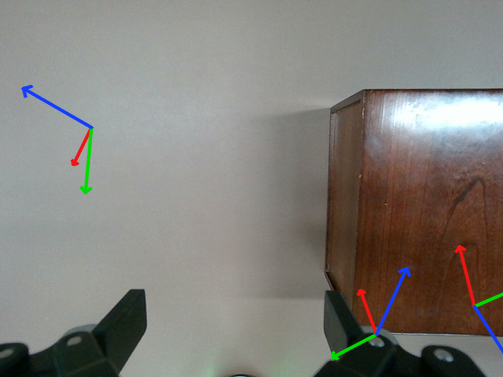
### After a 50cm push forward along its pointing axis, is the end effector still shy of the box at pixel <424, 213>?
No.

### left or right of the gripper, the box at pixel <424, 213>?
With the gripper as reference, the box at pixel <424, 213> sits to the right.

